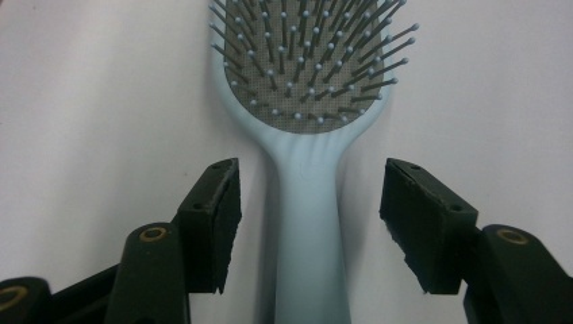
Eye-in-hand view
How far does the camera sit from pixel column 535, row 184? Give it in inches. 5.1 inches.
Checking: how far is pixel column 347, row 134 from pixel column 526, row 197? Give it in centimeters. 9.4 centimeters.
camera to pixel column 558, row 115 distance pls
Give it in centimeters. 13.7 centimeters.
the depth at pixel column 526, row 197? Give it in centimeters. 12.9 centimeters.
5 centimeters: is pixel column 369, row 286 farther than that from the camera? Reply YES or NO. YES.
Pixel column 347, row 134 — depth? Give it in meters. 0.099 meters.
